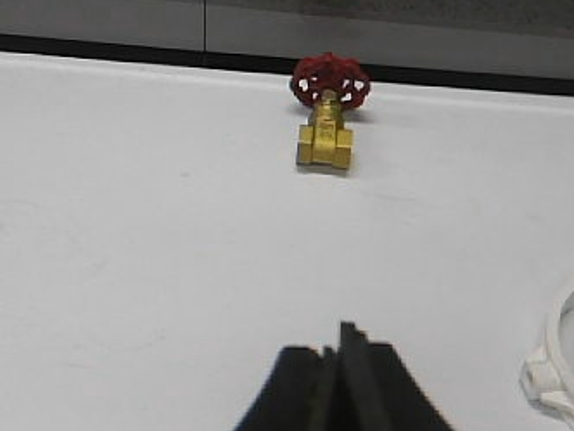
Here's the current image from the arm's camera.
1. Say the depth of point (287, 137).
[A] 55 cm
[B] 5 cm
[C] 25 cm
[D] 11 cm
A
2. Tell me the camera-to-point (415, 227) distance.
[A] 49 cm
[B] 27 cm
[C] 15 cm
A
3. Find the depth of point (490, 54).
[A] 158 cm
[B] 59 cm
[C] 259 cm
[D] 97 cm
B
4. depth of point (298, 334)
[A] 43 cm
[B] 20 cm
A
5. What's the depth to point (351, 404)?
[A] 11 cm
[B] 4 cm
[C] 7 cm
A
